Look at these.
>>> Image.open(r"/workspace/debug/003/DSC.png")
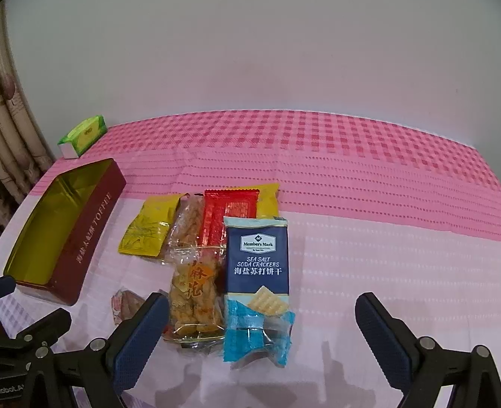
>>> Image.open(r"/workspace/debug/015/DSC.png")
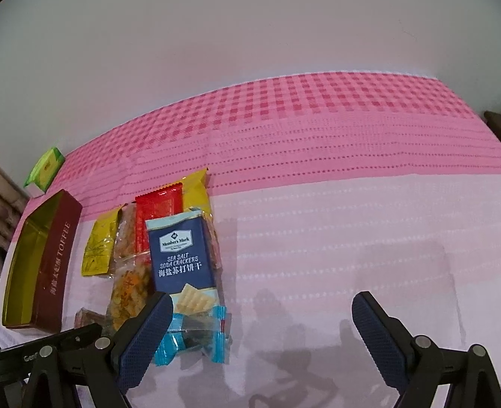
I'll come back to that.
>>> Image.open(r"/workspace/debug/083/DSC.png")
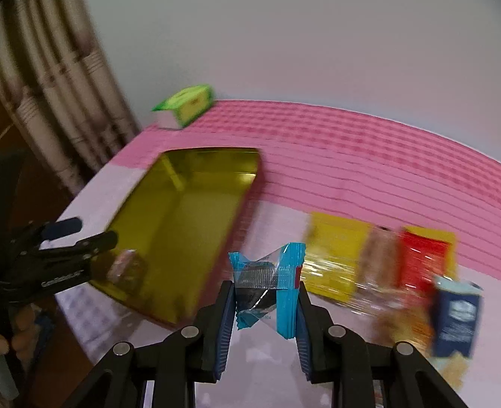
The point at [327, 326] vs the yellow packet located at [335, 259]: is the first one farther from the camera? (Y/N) N
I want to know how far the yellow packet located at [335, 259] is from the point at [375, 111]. Straight-line distance, the yellow packet located at [335, 259] to the point at [375, 111]: 363 mm.
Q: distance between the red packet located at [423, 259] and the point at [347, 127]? Between the red packet located at [423, 259] and the point at [347, 127], the distance is 293 mm.
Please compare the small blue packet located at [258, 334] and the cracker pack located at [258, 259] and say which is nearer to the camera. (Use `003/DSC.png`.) Checking the small blue packet located at [258, 334] against the cracker pack located at [258, 259], the one with less depth is the small blue packet.
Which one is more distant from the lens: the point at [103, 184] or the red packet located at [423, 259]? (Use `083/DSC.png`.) Measured from the camera, the farther of the point at [103, 184] and the red packet located at [423, 259] is the point at [103, 184].
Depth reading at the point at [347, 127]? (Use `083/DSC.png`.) The point at [347, 127] is at a depth of 388 mm.
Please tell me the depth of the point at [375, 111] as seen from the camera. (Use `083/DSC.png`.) The point at [375, 111] lies at roughly 403 mm from the camera.
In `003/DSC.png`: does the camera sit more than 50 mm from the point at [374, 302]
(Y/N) Y
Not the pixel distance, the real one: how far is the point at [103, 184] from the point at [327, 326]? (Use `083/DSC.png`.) The point at [103, 184] and the point at [327, 326] sit about 524 mm from each other.
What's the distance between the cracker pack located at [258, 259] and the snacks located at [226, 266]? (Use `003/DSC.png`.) Between the cracker pack located at [258, 259] and the snacks located at [226, 266], the distance is 28 mm.
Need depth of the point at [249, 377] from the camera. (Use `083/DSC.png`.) The distance from the camera to the point at [249, 377] is 162 mm.
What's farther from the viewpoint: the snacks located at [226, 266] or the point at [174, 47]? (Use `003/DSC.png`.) Of the snacks located at [226, 266] and the point at [174, 47], the one with the larger depth is the point at [174, 47].
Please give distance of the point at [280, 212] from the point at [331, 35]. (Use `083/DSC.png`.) Between the point at [280, 212] and the point at [331, 35], the distance is 365 mm.
